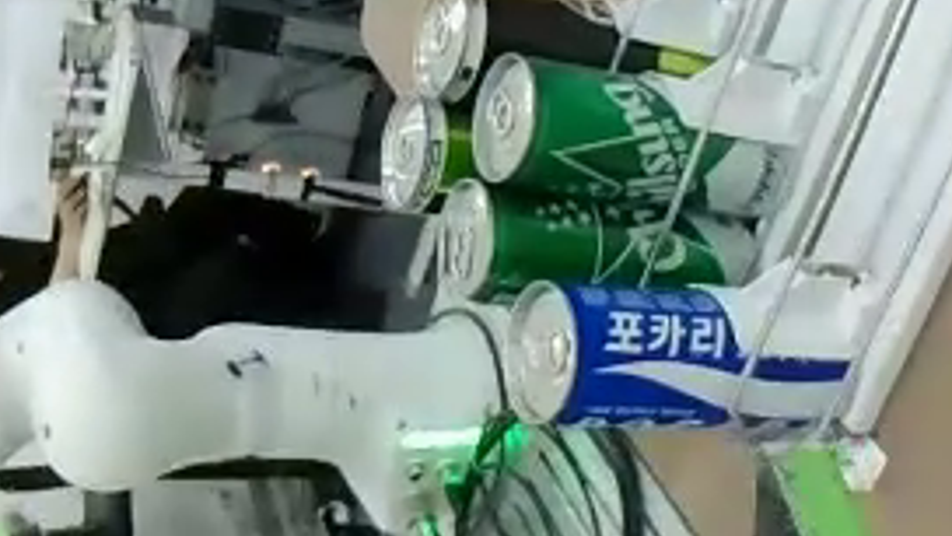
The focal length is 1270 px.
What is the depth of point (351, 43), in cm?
288.1
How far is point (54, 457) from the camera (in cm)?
88.5
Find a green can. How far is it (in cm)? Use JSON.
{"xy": [575, 131], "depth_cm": 48.8}
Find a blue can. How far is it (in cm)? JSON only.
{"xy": [600, 355], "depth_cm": 43.4}
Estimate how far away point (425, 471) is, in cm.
105.3
